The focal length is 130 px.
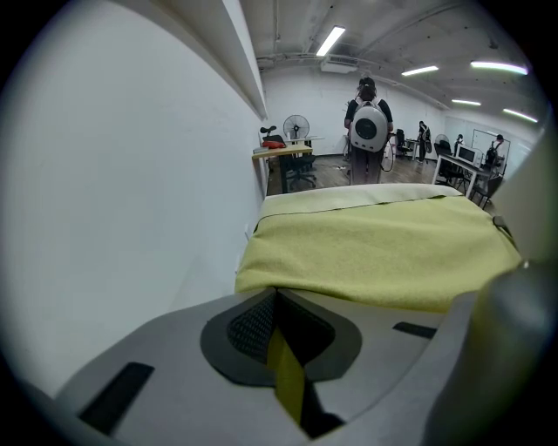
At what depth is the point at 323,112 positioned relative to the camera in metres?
3.314

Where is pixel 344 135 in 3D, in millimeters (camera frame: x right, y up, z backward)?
(2314, 2976, -3664)

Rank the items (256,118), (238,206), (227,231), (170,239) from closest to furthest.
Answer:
(170,239) → (227,231) → (238,206) → (256,118)

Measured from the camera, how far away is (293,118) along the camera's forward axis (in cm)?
325.7

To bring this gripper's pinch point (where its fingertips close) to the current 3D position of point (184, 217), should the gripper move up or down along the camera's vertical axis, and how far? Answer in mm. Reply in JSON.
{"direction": "up", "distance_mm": 68}

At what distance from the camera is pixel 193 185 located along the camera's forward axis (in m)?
0.346

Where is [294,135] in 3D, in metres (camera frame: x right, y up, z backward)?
(0.539, 2.669, -3.535)

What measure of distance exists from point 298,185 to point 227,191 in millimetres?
1918

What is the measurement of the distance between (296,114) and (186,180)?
457.6cm

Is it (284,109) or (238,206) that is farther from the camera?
(284,109)

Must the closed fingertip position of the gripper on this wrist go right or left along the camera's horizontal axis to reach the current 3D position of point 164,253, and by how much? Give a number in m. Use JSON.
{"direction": "left", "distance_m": 0.240}

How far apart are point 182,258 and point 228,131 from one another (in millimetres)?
725

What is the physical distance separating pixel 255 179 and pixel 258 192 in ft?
0.441

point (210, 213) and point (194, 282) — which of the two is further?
point (210, 213)

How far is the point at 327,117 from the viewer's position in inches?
133.07

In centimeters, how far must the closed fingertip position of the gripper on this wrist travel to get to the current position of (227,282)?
45.6

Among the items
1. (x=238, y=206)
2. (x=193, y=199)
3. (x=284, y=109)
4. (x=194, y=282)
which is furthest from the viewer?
(x=284, y=109)

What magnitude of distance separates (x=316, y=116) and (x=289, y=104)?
0.919 metres

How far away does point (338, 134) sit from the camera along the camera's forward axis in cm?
366.7

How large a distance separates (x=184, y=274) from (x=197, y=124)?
478 mm

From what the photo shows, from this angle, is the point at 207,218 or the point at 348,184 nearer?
the point at 207,218

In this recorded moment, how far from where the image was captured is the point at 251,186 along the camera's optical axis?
1.100m

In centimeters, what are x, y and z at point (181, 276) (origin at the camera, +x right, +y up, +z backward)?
(-22.2, -12.6, -25.6)

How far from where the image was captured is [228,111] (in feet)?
2.123

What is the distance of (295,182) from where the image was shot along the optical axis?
243.3cm

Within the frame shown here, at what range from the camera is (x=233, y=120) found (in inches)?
28.58

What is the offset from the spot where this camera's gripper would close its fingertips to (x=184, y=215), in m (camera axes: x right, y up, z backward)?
(-0.245, 0.072, -0.187)
